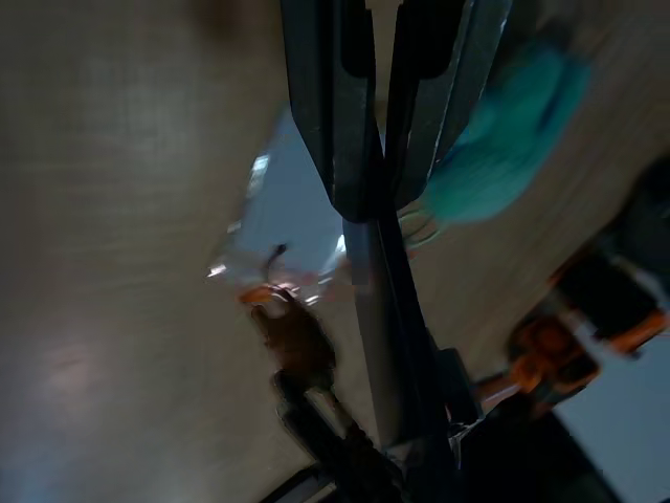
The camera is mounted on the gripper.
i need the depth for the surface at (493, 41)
6.6 cm
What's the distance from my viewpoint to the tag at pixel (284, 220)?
19.5 cm
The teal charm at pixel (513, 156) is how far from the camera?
20.7 cm
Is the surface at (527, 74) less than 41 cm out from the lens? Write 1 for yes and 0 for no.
1
